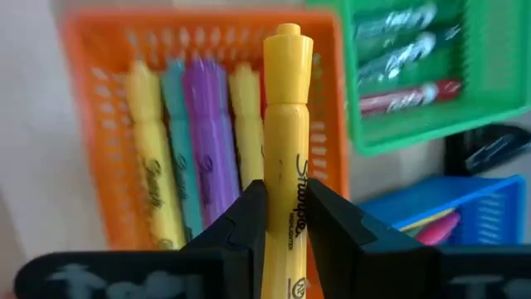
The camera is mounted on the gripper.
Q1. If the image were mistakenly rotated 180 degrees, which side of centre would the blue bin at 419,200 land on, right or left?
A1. left

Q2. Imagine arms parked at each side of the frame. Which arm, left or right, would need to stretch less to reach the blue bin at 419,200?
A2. right

